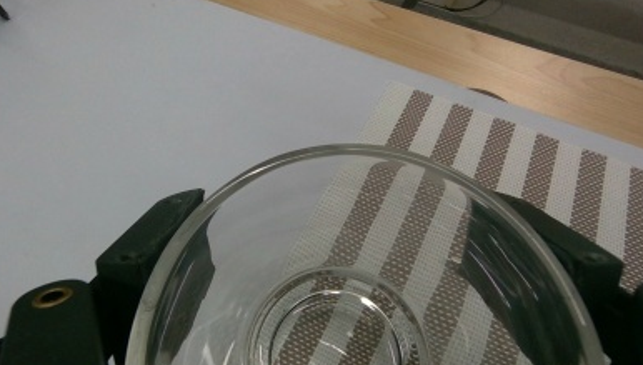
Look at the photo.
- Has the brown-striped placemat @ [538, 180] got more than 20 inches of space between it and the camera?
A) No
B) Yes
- A
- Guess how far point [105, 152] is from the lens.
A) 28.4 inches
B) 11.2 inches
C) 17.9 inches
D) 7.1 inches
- D
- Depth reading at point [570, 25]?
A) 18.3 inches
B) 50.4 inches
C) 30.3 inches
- B
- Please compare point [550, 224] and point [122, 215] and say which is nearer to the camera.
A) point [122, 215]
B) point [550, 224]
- B
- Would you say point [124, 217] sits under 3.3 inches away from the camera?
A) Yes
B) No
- B
